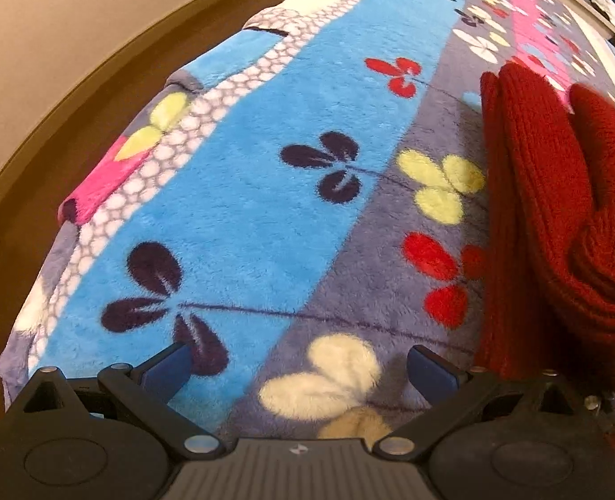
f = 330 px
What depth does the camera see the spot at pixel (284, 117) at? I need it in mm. Around 209 mm.
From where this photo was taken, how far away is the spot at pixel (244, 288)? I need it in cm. Around 16.0 cm.
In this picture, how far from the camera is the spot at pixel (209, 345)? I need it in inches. Around 5.8 in.
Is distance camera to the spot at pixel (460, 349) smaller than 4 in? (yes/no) No.
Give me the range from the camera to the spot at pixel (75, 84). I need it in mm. Around 735 mm.
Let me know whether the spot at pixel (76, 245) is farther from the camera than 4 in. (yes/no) Yes.
